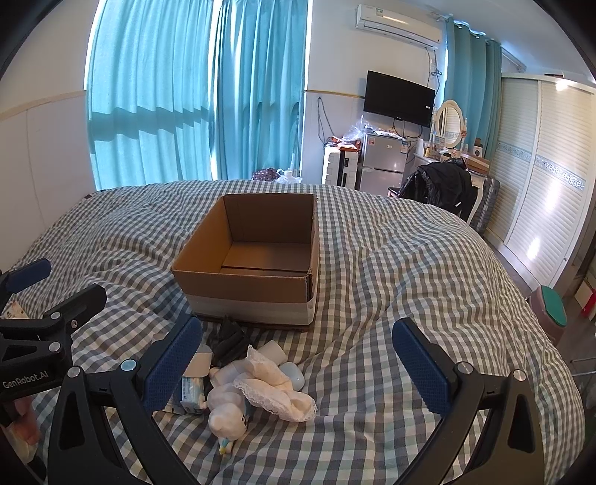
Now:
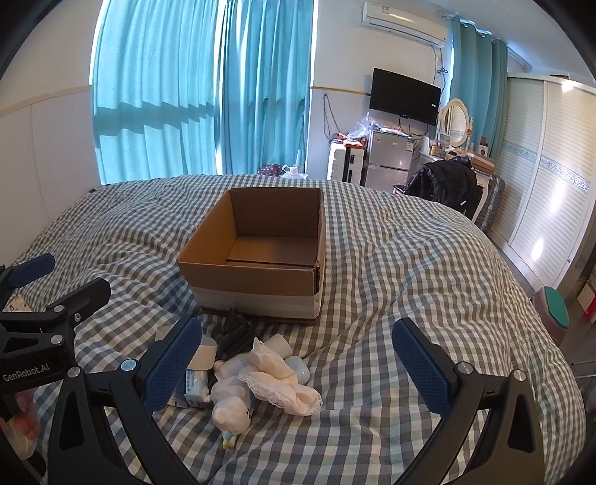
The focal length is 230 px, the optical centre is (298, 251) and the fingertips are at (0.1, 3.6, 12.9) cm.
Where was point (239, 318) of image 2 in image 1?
[234, 325]
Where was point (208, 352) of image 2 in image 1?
[203, 360]
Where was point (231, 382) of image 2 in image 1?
[227, 389]
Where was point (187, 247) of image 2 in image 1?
[182, 254]
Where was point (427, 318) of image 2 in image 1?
[422, 322]
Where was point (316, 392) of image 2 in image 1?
[310, 398]
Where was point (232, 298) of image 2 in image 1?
[226, 305]
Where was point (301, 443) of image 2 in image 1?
[296, 449]
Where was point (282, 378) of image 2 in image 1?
[277, 385]
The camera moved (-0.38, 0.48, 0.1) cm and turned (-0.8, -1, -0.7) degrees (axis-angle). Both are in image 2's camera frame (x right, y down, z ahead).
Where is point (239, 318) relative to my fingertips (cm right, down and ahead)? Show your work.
In image 1: (234, 325)
Lens distortion: small
With the camera's turn undone = (234, 325) rotated by (0.8, 1, 0.7) degrees = (238, 320)
Parallax in y = 320 - 318 = 2 px, too small to triangulate
Depth by eye ≈ 27.9 cm
Right of the camera ≈ -7.5 cm
Down from the camera ≈ 8.5 cm
From the fingertips = (right, down, depth) - fingertips = (-7.5, 8.5, 27.9) - (0.1, 3.6, 12.9) = (-7.6, 4.9, 15.0) cm
Between the fingers? no
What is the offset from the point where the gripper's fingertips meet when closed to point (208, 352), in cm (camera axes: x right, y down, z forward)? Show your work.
In image 1: (203, 360)
Lens distortion: too large to triangulate
Depth by eye ≈ 23.1 cm
Right of the camera ≈ -10.3 cm
Down from the camera ≈ 11.6 cm
From the fingertips = (right, down, depth) - fingertips = (-10.3, 11.6, 23.1) - (0.1, 3.6, 12.9) = (-10.4, 8.0, 10.2) cm
Between the fingers? no
